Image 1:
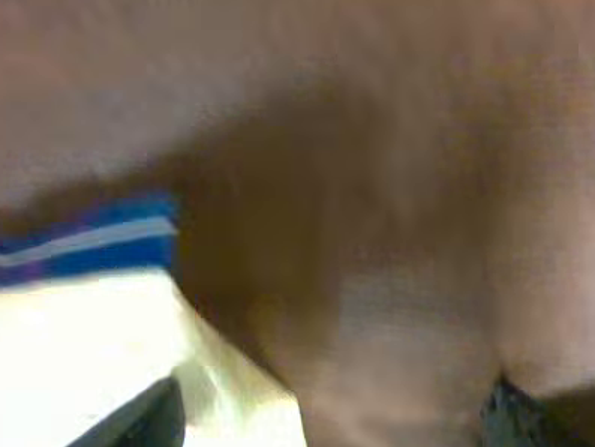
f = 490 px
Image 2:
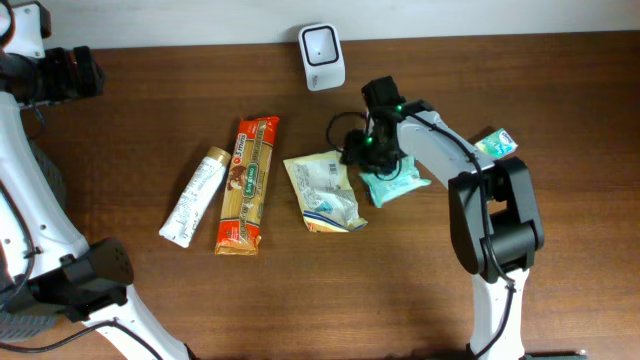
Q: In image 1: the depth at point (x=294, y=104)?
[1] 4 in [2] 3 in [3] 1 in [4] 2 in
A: 1
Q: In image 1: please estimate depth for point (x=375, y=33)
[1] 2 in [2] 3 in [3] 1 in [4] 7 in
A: 2
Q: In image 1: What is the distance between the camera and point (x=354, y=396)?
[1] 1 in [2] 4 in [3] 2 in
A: 2
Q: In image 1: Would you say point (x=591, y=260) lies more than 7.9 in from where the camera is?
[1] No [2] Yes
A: 1
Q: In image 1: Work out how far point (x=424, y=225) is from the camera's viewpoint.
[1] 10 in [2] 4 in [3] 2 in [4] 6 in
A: 2
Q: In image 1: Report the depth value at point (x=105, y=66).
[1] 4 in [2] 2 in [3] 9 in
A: 1
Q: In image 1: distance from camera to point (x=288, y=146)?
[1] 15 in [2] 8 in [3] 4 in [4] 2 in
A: 3
